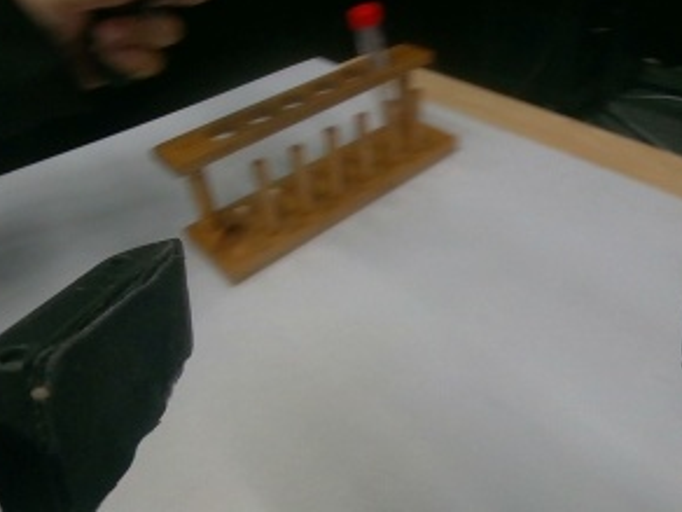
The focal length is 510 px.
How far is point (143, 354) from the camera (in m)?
0.072
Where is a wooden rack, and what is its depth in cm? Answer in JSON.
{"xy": [246, 232], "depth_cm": 36.9}
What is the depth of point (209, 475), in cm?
24.8
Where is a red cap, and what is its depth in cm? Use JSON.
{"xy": [365, 15], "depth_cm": 38.0}
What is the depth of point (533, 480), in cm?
23.8
